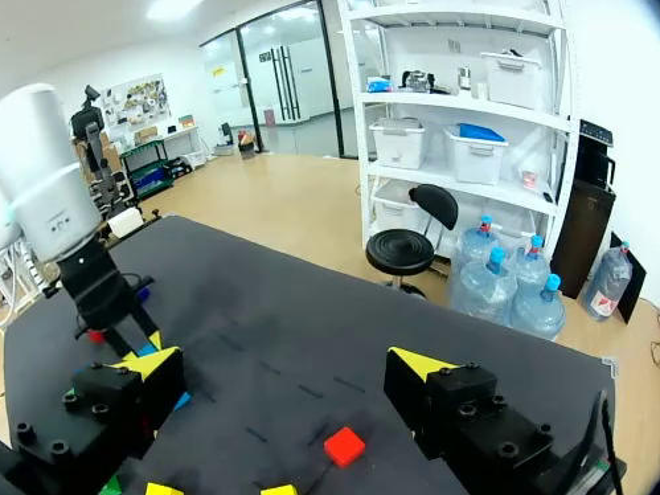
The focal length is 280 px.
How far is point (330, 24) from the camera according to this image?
8.133 ft

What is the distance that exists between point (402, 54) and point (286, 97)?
2.349 metres

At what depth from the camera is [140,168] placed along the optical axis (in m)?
3.239

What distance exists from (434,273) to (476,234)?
45.0 cm

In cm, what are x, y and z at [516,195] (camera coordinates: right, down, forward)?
(89.1, -24.7, 109.4)

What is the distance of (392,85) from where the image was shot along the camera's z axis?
4.025 ft

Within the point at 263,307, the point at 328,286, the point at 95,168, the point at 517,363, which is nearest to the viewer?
the point at 517,363

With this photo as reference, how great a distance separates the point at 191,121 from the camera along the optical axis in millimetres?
3673

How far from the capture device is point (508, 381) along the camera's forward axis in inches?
10.96

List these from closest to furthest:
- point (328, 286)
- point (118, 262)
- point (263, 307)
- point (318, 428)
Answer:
point (318, 428) → point (263, 307) → point (328, 286) → point (118, 262)

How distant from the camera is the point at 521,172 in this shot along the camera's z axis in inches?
50.51

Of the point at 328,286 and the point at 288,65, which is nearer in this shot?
the point at 328,286

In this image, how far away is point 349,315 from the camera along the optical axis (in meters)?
0.408

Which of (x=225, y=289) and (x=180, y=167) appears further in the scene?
(x=180, y=167)

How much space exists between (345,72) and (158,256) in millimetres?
3055

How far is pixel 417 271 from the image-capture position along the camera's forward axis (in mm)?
1105

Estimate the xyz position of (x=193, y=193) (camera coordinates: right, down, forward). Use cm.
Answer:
(-157.4, -64.1, 295.2)

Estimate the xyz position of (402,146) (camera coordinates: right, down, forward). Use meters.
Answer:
(0.382, -0.514, 1.336)

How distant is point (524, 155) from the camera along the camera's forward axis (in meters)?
1.263

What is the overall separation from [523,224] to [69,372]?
1903 mm

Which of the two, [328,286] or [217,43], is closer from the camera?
[328,286]

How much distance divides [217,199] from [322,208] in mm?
1170

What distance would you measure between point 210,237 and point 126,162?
3.601 metres
